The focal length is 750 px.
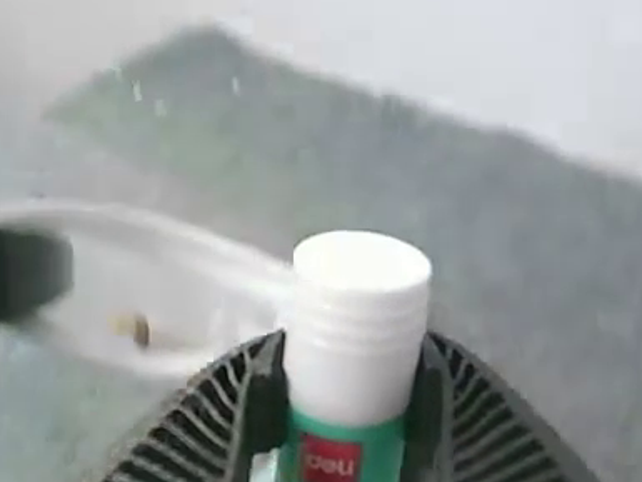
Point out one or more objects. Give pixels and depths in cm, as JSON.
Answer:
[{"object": "glue stick", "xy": [361, 289], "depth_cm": 11.0}]

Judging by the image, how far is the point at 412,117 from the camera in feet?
2.10

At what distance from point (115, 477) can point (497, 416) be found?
1.96 inches

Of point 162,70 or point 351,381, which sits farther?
point 162,70

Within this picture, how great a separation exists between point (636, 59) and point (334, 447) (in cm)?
45.8

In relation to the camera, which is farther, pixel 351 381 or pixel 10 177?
pixel 10 177

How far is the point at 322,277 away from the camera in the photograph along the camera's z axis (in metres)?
0.11

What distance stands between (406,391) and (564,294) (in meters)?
0.38

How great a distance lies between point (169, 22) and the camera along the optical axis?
858 mm

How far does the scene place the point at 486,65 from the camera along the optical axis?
0.59m

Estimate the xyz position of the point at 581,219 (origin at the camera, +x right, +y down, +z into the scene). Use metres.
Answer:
(0.185, -0.015, 0.523)

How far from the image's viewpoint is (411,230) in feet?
1.80

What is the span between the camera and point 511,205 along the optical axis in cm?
54.7

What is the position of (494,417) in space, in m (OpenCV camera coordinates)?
(0.024, 0.024, 0.104)

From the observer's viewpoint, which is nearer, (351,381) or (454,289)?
(351,381)

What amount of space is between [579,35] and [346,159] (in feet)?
0.69

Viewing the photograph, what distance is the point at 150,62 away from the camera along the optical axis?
2.637 ft

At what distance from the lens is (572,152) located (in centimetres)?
58.2
